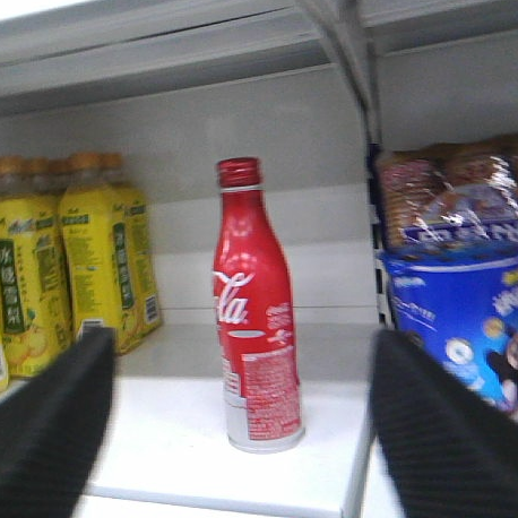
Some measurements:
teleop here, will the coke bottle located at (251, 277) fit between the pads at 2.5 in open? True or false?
true
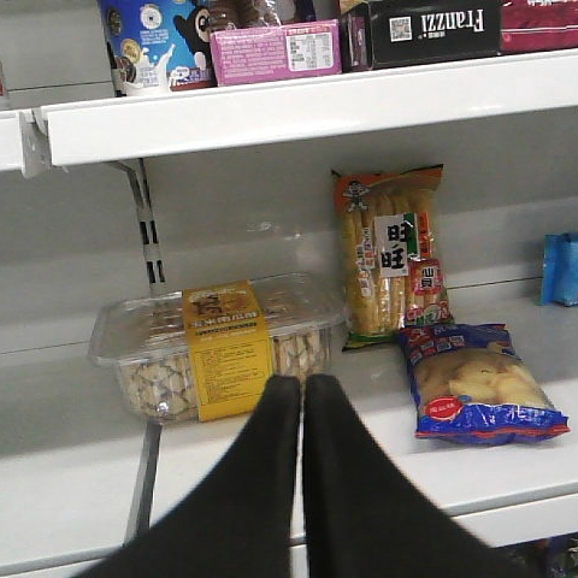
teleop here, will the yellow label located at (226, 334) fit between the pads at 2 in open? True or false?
false
